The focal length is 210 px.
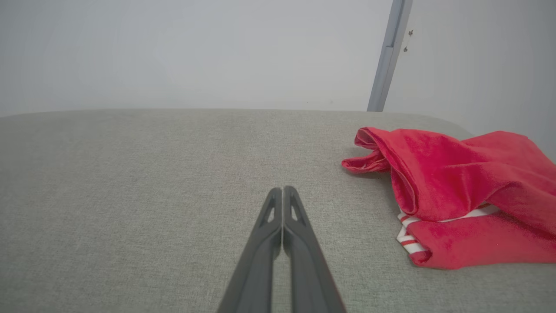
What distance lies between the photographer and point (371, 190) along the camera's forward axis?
0.24 meters

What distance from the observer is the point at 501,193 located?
0.18 meters

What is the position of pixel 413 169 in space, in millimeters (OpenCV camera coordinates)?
(136, 15, 214)

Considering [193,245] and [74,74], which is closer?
[193,245]

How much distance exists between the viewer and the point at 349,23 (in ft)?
1.69

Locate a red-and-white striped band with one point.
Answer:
(406,237)

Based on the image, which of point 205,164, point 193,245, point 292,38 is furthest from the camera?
point 292,38

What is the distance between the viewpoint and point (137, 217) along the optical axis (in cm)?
21.4

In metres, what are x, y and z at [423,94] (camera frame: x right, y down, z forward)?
(0.433, -0.181, 0.630)

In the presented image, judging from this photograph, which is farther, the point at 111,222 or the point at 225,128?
the point at 225,128

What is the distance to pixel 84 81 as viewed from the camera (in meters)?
0.59

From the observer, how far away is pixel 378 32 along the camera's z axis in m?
0.53

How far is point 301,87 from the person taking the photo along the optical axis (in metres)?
0.60

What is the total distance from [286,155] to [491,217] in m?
0.22

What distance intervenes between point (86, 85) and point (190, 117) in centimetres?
46.1

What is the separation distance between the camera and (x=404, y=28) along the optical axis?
1.731 feet

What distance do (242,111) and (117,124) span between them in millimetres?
227

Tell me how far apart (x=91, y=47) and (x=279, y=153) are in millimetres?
622
